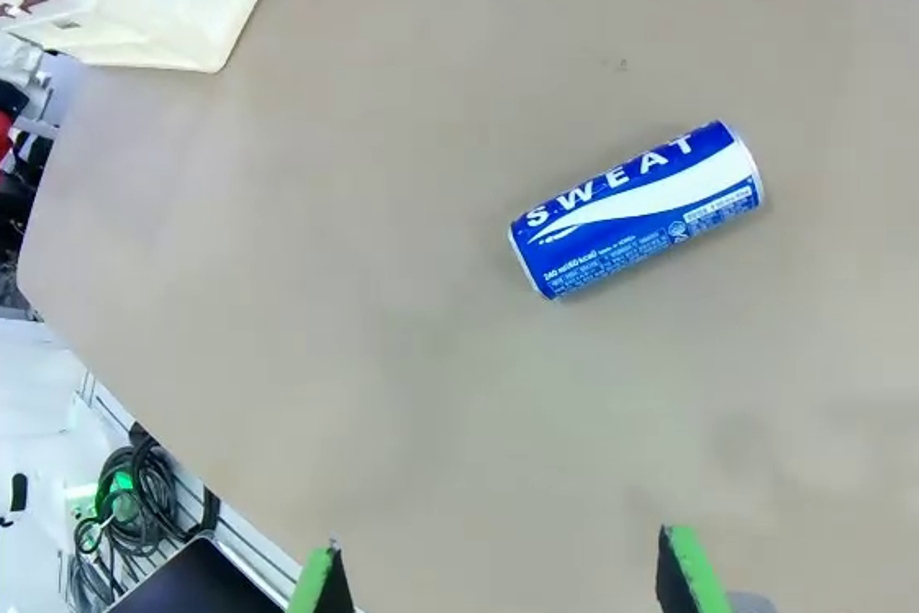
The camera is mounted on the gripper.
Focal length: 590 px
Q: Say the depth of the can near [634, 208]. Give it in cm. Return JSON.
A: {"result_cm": 28.4}
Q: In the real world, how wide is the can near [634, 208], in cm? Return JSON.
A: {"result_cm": 5.0}
